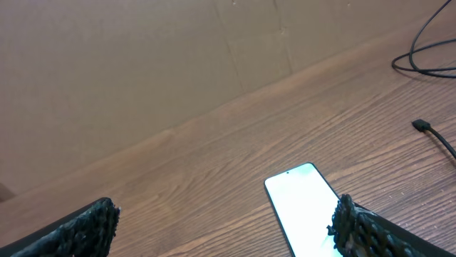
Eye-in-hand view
**Question:** How far does the hand need to go straight ahead to be even with the smartphone? Reply in plain English.
**Answer:** The approach depth from the fingertips to the smartphone is about 6.2 inches.

**Question:** Which direction and how far sideways to align the fingertips with the smartphone? Reply in plain English.
**Answer:** Measured sideways from the fingers, the position of the smartphone is 3.8 inches right.

